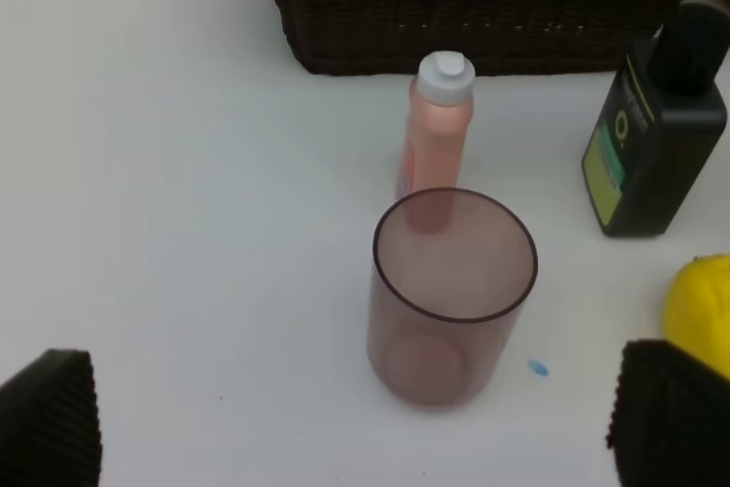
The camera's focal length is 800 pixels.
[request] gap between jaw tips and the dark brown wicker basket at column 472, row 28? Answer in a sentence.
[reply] The dark brown wicker basket at column 472, row 28 sits 43.3 cm from the gripper's fingertips.
